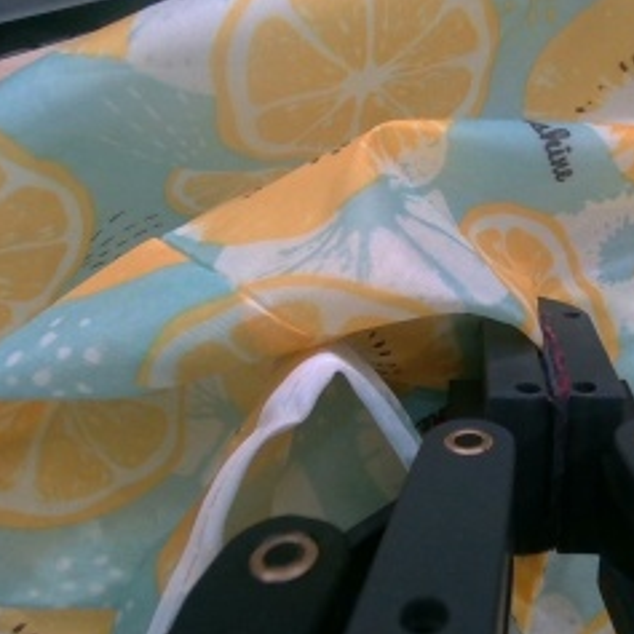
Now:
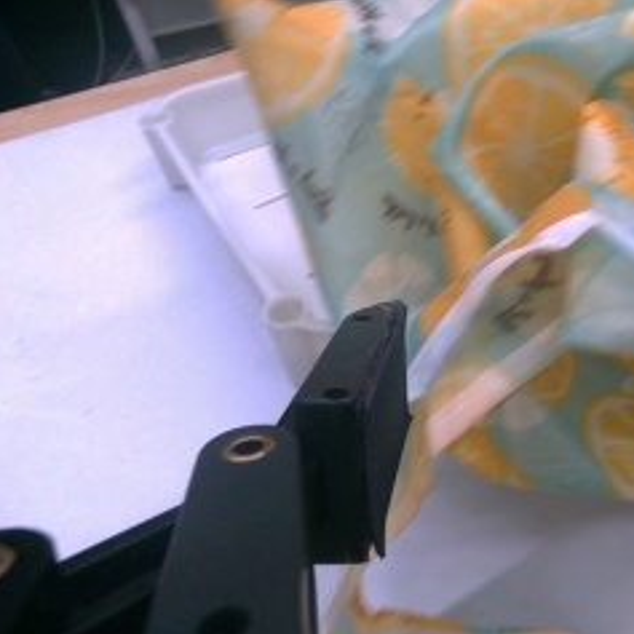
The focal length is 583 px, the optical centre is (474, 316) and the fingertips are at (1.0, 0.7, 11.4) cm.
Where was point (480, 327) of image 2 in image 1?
[130, 504]
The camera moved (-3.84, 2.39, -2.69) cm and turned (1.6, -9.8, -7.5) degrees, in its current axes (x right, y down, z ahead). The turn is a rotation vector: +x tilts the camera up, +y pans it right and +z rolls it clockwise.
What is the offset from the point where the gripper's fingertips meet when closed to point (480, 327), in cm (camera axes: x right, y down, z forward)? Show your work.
Match in image 1: (130, 504)
Lens distortion: small
With the camera's turn undone = (130, 504) rotated by (-1.6, 9.8, 7.5) degrees = (231, 469)
Parallax in x = 231 - 480 = -249 px
Pixels from centre = 231 - 474 = -243 px
Depth = (focal length * move right - pixels from centre * move ahead) / parallax = (583 * (-3.84) - (-243) * (-2.69)) / (-249) = (-2238.72 - 653.67) / (-249) = -2892.39 / (-249) = 11.6 cm
Right of the camera = (x - centre x) * depth / focal length = (480 - 474) * 11.6 / 583 = 0.1 cm
Down from the camera = (y - centre y) * depth / focal length = (327 - 316) * 11.6 / 583 = 0.2 cm
Offset = (right, down, depth) - fingertips = (0.1, 0.2, 11.6) - (1.0, 0.7, 11.4) = (-0.9, -0.5, 0.2) cm
Between the fingers? yes
